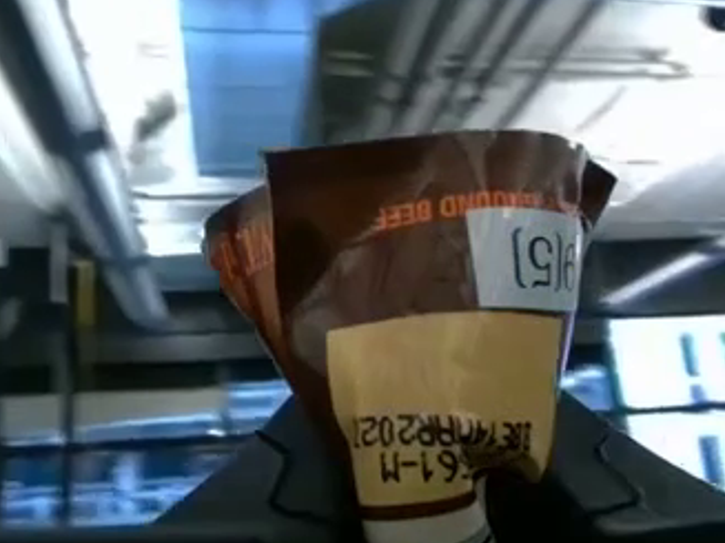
Question: How far apart are the packet near (420, 273) and the spot at (280, 63) in real space, point to point? Measure in feet. Reply in plain English.
Answer: The spot at (280, 63) lies at a distance from the packet near (420, 273) of about 8.8 feet.

Question: Say the depth of the spot at (280, 63). Measure in feet. Reply in plain English.
Answer: As far as I can tell, the spot at (280, 63) is 8.6 feet from the camera.

Question: Estimate the camera's range to the packet near (420, 273). Measure in feet. Reply in plain English.
Answer: The packet near (420, 273) is at a depth of 0.2 feet.

Question: Checking: how far is the spot at (708, 227) from my camera right now? Measure in feet. Reply in plain English.
Answer: The distance from the camera to the spot at (708, 227) is 16.3 feet.

